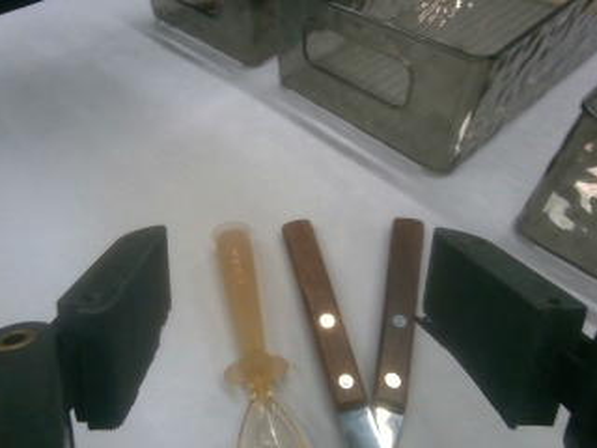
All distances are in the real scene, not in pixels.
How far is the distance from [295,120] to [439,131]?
0.332ft

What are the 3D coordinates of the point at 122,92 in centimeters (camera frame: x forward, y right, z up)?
(31.7, -14.3, 10.7)

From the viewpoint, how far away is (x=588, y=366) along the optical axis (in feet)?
0.222

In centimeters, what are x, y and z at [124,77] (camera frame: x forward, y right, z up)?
(33.1, -14.8, 12.4)

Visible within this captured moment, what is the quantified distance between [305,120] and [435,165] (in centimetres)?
9.5

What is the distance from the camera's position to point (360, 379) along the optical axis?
0.169 m

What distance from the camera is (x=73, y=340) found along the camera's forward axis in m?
0.062

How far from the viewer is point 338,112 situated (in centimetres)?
28.5

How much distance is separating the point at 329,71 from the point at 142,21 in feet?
0.783

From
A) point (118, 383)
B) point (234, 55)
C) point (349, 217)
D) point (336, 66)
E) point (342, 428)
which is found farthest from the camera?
point (234, 55)

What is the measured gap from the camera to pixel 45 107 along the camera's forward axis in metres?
0.307

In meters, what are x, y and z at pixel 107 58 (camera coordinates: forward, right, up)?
(0.349, -0.172, 0.149)

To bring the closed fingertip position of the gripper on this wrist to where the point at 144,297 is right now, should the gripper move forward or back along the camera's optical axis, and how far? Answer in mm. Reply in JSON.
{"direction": "back", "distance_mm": 35}

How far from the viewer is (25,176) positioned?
25.9 centimetres

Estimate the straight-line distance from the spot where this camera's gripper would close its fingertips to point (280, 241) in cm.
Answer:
11.2

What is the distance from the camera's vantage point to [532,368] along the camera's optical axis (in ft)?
0.237

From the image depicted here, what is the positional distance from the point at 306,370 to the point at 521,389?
0.118 metres

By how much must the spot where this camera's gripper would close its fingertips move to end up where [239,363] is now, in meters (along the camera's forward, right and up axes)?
(0.063, -0.024, -0.054)

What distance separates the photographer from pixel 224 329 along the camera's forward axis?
191 millimetres

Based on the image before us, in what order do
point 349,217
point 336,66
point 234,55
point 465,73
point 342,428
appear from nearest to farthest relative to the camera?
point 342,428
point 465,73
point 349,217
point 336,66
point 234,55

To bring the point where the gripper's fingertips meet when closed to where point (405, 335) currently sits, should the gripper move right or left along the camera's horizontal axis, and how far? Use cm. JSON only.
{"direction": "right", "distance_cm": 4.8}

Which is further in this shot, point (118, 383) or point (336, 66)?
point (336, 66)

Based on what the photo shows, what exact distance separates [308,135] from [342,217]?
0.075 m

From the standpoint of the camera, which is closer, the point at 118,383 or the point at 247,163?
the point at 118,383

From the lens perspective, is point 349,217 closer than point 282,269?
No

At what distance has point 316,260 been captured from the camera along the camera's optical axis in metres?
0.205
